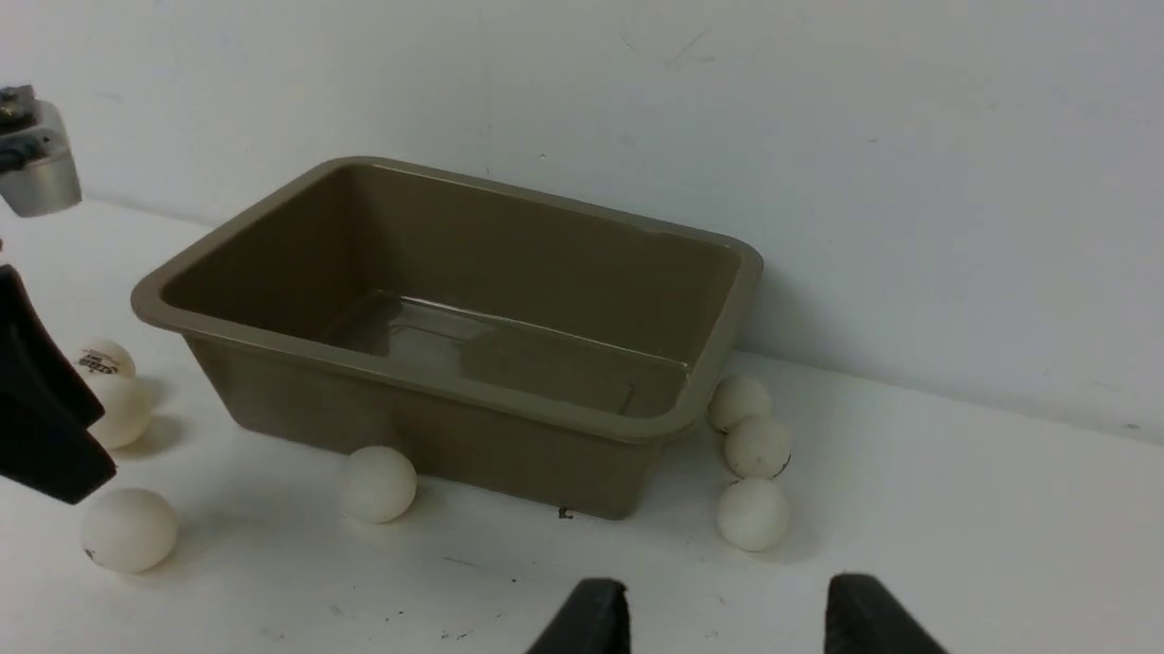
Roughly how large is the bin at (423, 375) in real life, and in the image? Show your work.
Real size ≈ 31.7 cm
Edge pixels: (174, 257), (712, 389)
Apparent size = √((712 - 174)² + (389 - 257)²) = 554 px
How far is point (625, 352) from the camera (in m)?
0.68
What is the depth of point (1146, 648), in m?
0.51
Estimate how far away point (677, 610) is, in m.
0.49
